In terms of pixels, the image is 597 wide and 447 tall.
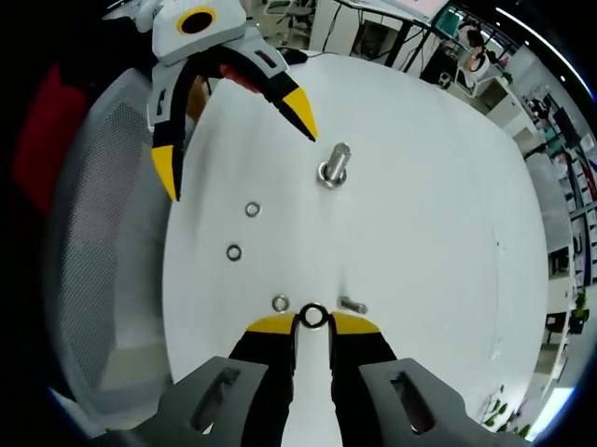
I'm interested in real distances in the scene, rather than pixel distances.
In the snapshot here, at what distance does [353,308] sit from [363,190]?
0.498 feet

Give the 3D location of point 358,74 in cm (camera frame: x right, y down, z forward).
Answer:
(11.8, -34.4, 33.4)

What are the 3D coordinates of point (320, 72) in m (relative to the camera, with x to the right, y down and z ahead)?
(0.031, -0.328, 0.320)

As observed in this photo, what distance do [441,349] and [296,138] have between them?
391 mm

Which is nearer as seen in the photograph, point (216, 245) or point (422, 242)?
point (216, 245)

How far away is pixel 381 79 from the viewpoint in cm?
34.2

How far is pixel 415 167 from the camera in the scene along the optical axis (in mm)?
278

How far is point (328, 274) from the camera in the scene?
8.68 inches

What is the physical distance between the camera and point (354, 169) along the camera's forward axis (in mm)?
260

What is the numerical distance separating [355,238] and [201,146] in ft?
0.83

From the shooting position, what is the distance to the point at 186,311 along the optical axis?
0.19 metres

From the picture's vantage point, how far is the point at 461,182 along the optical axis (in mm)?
289

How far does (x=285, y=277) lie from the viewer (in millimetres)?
215

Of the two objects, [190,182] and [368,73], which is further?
[368,73]

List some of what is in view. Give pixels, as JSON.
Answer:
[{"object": "washer", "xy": [312, 318]}]

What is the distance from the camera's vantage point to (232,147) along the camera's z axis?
0.819 feet

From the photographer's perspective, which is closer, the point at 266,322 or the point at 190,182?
the point at 266,322

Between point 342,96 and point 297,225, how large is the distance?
0.865ft
